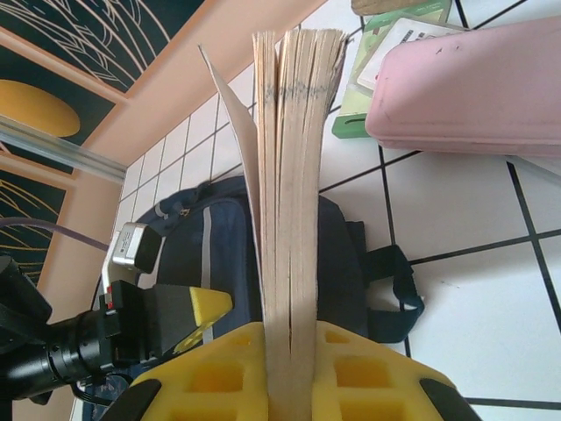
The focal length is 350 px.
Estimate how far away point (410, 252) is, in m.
0.29
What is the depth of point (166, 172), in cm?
71.0
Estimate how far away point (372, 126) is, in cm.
29.4
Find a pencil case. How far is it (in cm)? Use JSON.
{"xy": [474, 83], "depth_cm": 24.5}
